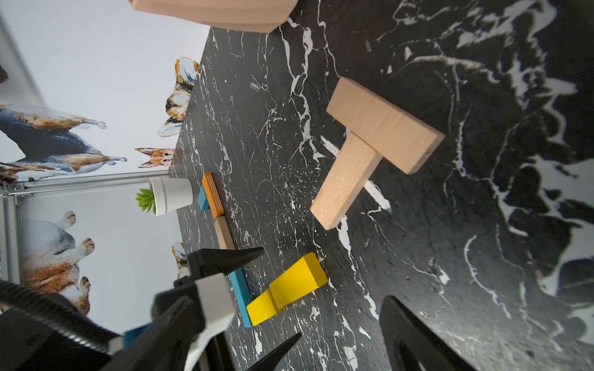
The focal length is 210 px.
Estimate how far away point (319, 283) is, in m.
0.20
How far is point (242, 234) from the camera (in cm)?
35.4
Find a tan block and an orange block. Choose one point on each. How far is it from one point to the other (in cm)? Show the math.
Tan block: at (357, 160), depth ≈ 14.8 cm
Orange block: at (213, 197), depth ≈ 41.3 cm
Difference across the image ≈ 20.1 cm
Depth difference = 41.3 - 14.8 = 26.5 cm
Total distance = √(difference across the image² + depth difference²) = √(20.1² + 26.5²) = 33.3 cm
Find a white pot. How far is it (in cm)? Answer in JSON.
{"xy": [172, 189], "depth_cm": 53.0}
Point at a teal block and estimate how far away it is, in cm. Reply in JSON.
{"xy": [238, 279], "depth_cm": 36.0}
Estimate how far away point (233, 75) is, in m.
0.31
